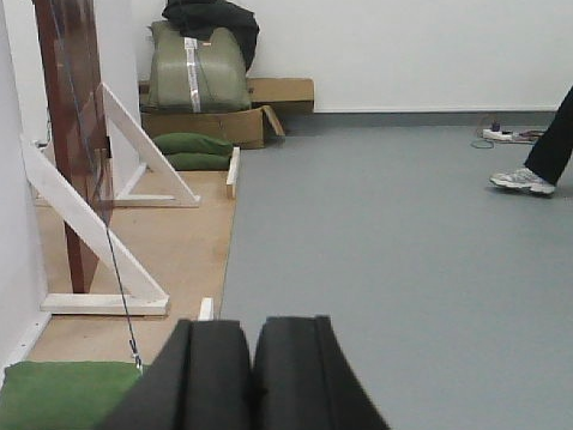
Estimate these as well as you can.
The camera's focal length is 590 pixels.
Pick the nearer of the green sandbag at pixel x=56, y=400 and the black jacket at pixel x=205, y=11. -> The green sandbag
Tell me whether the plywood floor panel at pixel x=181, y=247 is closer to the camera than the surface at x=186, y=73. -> Yes
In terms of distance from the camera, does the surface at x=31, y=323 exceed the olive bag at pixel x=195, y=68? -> No
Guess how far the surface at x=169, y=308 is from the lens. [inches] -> Approx. 73.6 in
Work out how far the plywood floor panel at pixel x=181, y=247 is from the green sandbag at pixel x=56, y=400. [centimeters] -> Approx. 112.9 cm
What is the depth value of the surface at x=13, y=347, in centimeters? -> Approx. 160.4 cm
